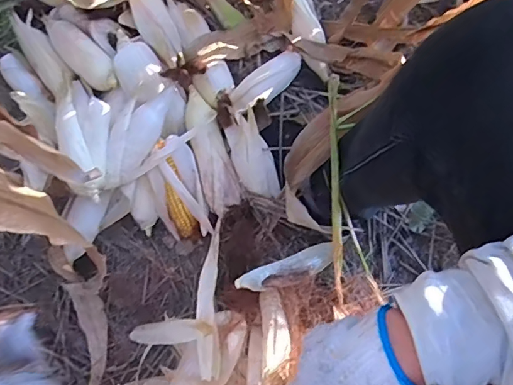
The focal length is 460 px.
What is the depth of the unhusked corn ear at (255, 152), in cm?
72.5
